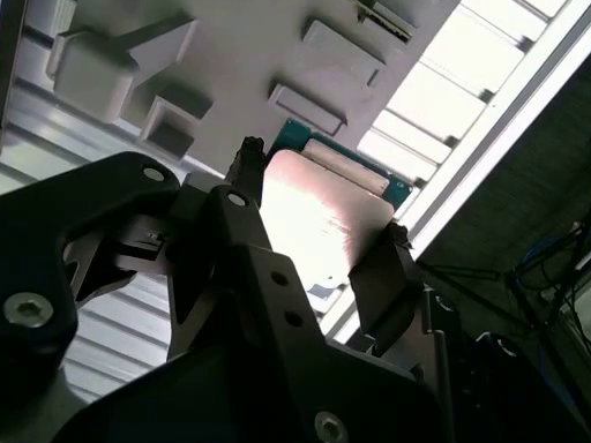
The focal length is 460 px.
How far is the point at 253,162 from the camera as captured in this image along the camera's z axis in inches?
5.21

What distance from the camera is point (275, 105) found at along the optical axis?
32.5cm

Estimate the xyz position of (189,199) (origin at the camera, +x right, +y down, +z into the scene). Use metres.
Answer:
(-0.025, -0.005, 0.110)

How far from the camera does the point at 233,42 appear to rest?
31.7 cm

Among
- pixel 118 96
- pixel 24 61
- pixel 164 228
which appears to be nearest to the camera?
pixel 164 228

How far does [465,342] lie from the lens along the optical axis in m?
0.103

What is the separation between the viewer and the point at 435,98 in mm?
335

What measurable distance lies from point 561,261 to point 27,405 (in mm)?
1434

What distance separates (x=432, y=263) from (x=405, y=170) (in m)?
1.086

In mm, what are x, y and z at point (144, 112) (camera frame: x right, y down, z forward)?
(-114, -82, 346)

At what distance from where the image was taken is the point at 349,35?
0.311m

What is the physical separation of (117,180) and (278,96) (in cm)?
23.9

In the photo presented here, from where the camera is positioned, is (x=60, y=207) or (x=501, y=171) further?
(x=501, y=171)

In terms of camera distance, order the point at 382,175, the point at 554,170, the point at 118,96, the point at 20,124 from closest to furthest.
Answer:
the point at 382,175 < the point at 118,96 < the point at 20,124 < the point at 554,170

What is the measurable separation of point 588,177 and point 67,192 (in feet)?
4.644

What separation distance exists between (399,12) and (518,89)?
0.104 meters

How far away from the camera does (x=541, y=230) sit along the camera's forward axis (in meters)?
1.314

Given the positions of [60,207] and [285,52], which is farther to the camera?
[285,52]

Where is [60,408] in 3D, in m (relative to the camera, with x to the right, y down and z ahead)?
(-0.032, 0.026, 0.061)

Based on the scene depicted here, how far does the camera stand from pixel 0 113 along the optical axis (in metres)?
0.337

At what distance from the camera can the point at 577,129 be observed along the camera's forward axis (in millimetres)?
1175

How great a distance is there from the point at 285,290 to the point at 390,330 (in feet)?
0.179

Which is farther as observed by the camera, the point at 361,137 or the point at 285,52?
the point at 361,137
